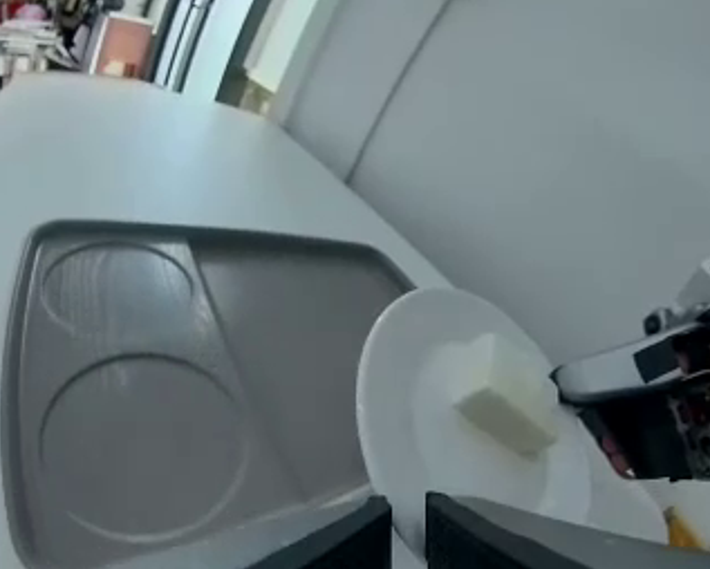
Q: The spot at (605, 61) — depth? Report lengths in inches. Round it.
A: 17 inches
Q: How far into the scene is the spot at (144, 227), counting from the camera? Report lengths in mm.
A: 238 millimeters
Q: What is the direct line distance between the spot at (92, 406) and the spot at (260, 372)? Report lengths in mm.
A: 95 millimeters
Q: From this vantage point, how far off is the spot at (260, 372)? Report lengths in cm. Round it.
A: 20 centimeters
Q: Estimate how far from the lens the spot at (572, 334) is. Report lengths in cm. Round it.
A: 49 centimeters
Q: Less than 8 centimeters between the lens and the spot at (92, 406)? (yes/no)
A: No
